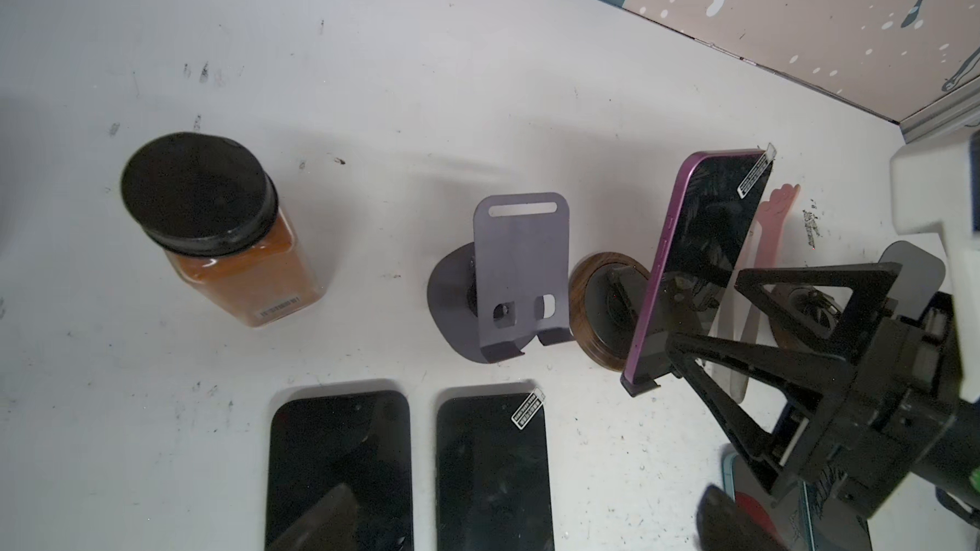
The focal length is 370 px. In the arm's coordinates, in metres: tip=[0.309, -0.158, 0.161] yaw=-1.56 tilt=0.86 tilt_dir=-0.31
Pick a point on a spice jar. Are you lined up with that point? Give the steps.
Spice jar: at (199, 194)
Going straight down, the gripper lands at: (435, 464)
Offset right in the picture ≈ -0.103 m
Offset up in the picture ≈ 0.091 m
Picture right, in the arm's axes = (cos(yaw), sin(yaw)) = (cos(-1.56), sin(-1.56)) = (0.011, -1.000)
Picture up, in the arm's axes = (-sin(yaw), cos(yaw)) = (1.000, 0.011)
Move = offset right * picture right + offset up * picture up = -0.103 * (0.011, -1.000) + 0.091 * (1.000, 0.011) = (0.090, 0.104) m
Target = tip + move = (0.309, -0.158) + (0.090, 0.104) = (0.399, -0.054) m
Distance to move = sqrt(0.090^2 + 0.104^2) = 0.138 m
Lined up (within 0.02 m)? 0.138 >= 0.02, so no
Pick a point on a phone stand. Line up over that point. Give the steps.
Phone stand: at (498, 290)
Going straight down, the gripper lands at: (435, 464)
Offset right in the picture ≈ 0.020 m
Offset up in the picture ≈ 0.087 m
Picture right, in the arm's axes = (cos(yaw), sin(yaw)) = (cos(-1.56), sin(-1.56)) = (0.011, -1.000)
Picture up, in the arm's axes = (-sin(yaw), cos(yaw)) = (1.000, 0.011)
Move = offset right * picture right + offset up * picture up = 0.020 * (0.011, -1.000) + 0.087 * (1.000, 0.011) = (0.087, -0.019) m
Target = tip + move = (0.309, -0.158) + (0.087, -0.019) = (0.396, -0.177) m
Distance to move = sqrt(0.087^2 + (-0.019)^2) = 0.089 m
Lined up to begin with (within 0.02 m)? 0.089 >= 0.02, so no
